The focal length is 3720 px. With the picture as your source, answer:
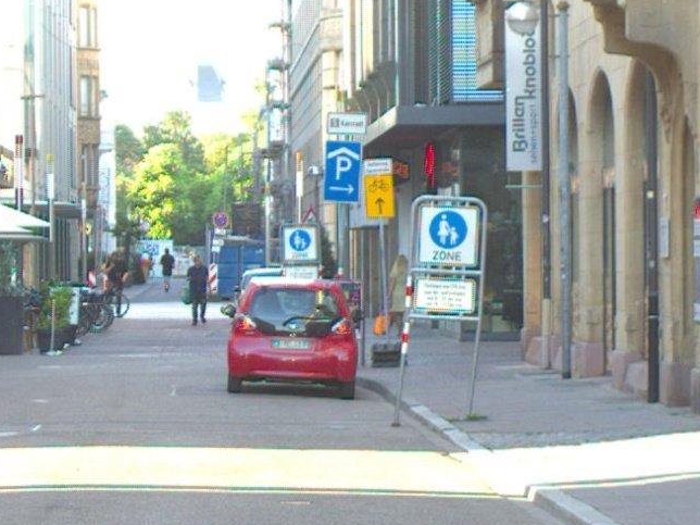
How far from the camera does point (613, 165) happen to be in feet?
164

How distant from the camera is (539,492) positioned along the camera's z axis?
27.3m

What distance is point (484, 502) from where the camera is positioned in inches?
1007

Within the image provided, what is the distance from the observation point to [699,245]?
125 feet

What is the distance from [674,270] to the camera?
137 feet

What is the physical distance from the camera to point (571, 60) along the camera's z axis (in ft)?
166

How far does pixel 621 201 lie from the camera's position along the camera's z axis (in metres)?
45.9

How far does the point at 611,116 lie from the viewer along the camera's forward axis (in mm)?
46432
